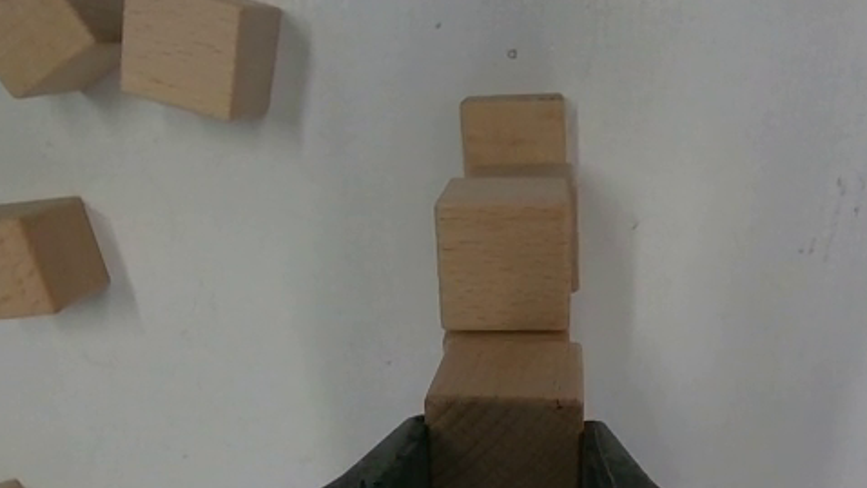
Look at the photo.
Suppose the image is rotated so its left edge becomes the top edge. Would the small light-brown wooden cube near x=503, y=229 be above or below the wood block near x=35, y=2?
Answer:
Below.
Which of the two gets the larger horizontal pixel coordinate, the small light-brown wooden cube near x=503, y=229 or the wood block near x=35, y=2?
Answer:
The small light-brown wooden cube.
